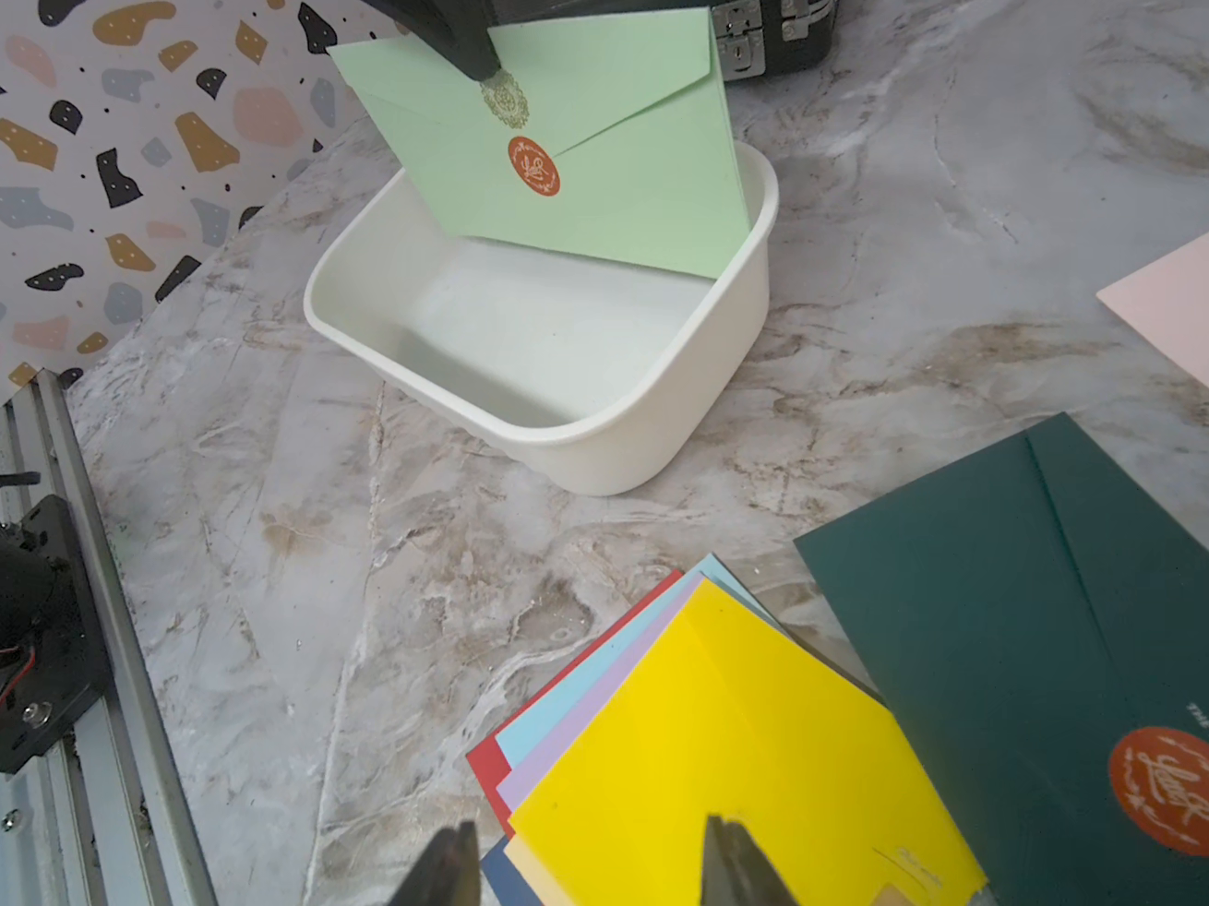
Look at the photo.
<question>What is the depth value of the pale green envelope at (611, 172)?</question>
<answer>Roughly 26.5 cm.</answer>
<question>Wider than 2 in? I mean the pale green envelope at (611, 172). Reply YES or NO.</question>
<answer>YES.</answer>
